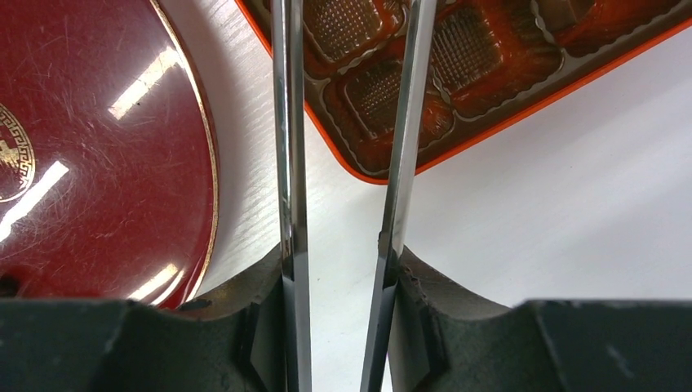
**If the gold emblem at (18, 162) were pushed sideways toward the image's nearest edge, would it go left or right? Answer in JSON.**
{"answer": "left"}

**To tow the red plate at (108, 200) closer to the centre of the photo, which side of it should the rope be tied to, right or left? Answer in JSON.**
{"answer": "right"}

